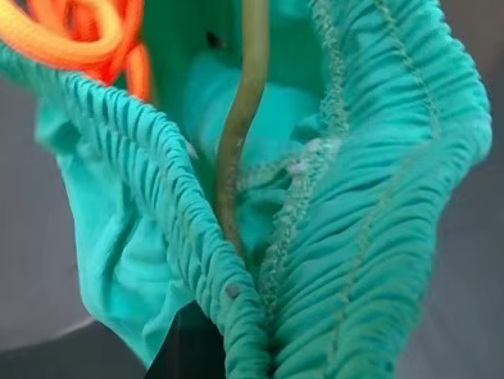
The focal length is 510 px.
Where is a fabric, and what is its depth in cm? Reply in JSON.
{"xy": [371, 123], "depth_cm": 8.6}
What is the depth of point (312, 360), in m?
0.06
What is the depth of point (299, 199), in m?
0.08
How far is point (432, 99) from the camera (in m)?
0.09
